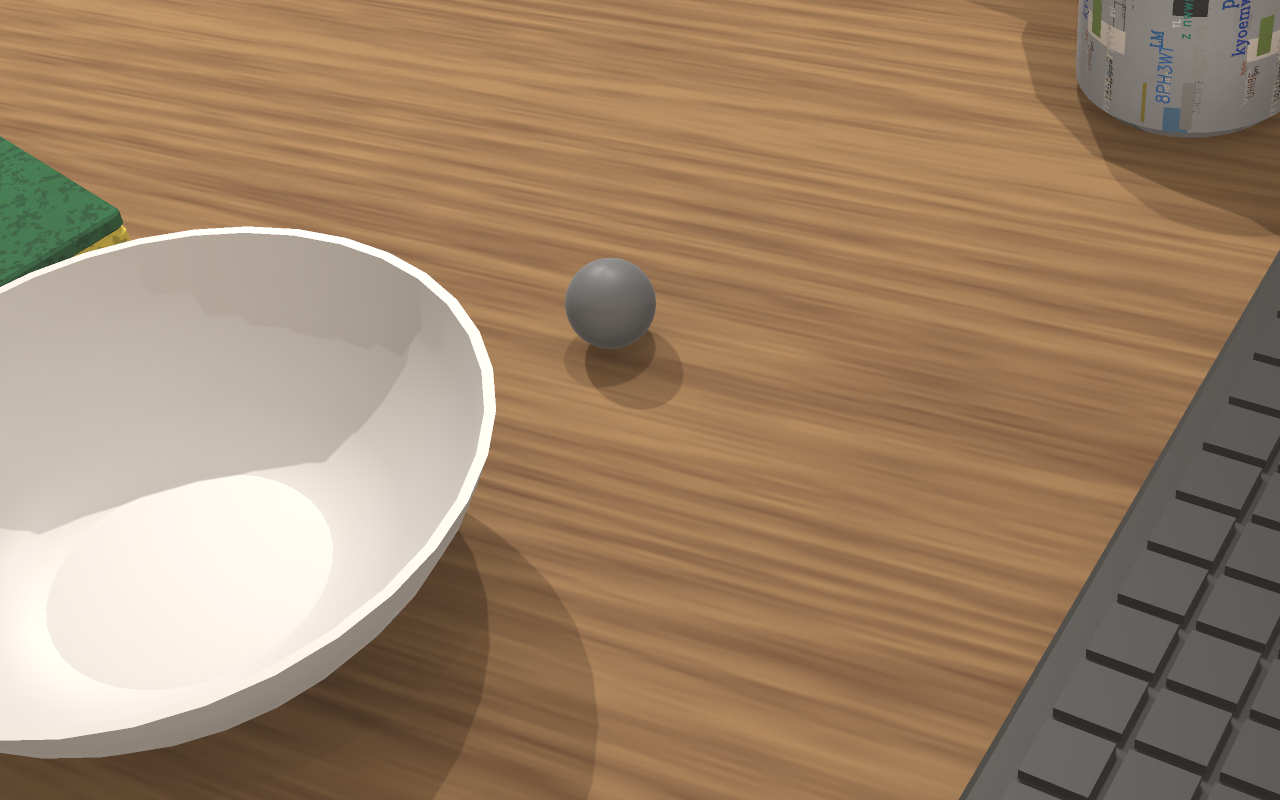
Of the two, the bowl at column 219, row 476 and the spot at pixel column 504, row 777, the farther is the bowl at column 219, row 476.
The distance between the lens and the ball at column 610, row 303 is fifty-three centimetres.
In terms of distance to the camera, between the spot at pixel column 1209, row 713 and the spot at pixel column 182, row 369 the larger belongs to the spot at pixel column 182, row 369.
